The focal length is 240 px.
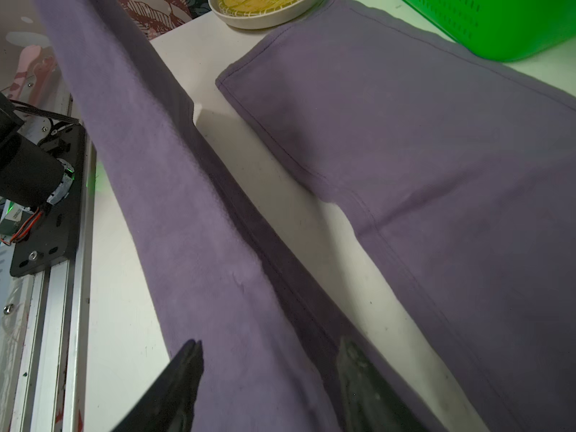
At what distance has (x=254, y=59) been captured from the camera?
0.319 m

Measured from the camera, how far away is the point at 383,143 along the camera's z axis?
23.4cm

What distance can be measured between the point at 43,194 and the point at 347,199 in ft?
1.081

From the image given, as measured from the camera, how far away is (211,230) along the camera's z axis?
0.427 ft

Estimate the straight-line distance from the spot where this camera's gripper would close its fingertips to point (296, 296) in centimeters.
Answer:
9.6

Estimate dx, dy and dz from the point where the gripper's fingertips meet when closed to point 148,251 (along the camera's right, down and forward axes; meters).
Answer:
(-0.083, -0.029, 0.053)

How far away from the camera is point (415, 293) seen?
178mm

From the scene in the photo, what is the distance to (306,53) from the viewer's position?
0.307 metres

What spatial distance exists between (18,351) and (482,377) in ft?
1.215

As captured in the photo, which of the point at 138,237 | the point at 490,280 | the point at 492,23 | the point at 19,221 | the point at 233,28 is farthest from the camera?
the point at 233,28

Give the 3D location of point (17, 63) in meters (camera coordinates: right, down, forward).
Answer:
(-0.486, -0.255, 0.394)

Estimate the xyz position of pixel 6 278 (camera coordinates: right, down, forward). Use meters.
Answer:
(-0.309, 0.064, 0.242)

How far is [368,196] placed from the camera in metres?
0.197

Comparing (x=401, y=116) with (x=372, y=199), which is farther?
(x=401, y=116)

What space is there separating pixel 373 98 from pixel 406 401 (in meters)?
0.245

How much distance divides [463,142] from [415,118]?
4.5cm

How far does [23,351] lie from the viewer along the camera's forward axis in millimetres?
206

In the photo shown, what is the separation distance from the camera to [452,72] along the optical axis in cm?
25.7

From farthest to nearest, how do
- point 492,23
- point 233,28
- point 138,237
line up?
1. point 233,28
2. point 492,23
3. point 138,237

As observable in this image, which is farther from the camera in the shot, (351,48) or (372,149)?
(351,48)

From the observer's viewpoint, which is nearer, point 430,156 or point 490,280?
point 490,280

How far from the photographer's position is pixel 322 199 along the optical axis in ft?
0.699

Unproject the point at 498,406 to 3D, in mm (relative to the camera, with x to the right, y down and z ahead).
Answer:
(119, 101, 149)

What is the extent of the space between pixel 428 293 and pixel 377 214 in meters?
0.060

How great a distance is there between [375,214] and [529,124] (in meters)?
0.158

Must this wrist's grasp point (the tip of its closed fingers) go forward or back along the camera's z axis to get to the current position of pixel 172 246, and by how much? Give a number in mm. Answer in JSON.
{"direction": "forward", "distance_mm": 46}

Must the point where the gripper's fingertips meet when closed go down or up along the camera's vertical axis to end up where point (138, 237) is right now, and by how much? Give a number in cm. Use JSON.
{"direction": "up", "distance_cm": 3.7}
